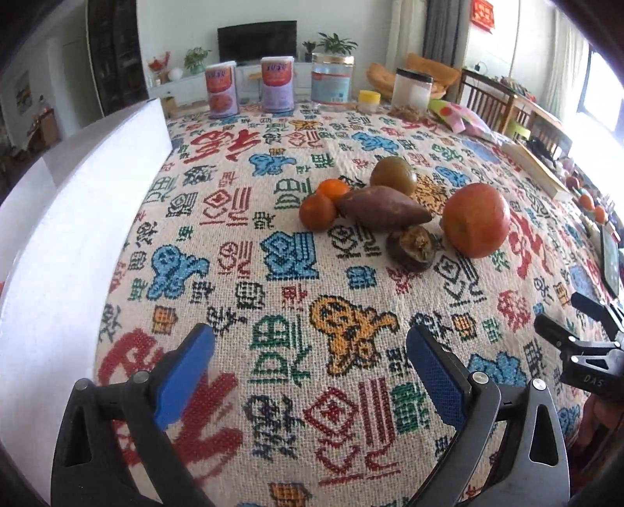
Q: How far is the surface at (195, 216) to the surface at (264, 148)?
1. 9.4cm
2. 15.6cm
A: 2
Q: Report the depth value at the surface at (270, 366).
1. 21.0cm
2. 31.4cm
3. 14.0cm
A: 3
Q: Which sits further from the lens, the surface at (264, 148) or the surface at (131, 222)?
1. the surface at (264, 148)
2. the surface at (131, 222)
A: 1
